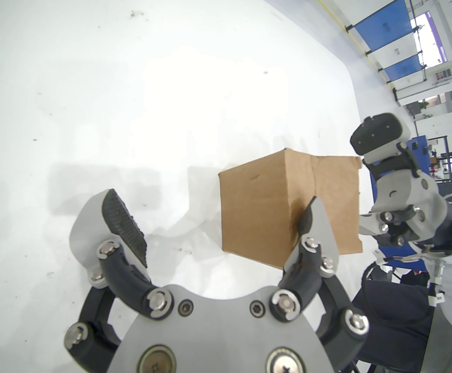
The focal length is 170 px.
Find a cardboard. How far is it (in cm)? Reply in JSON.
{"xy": [266, 194], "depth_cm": 12.4}
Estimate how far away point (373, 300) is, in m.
0.72
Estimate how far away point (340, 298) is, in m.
0.07
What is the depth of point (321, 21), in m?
2.13
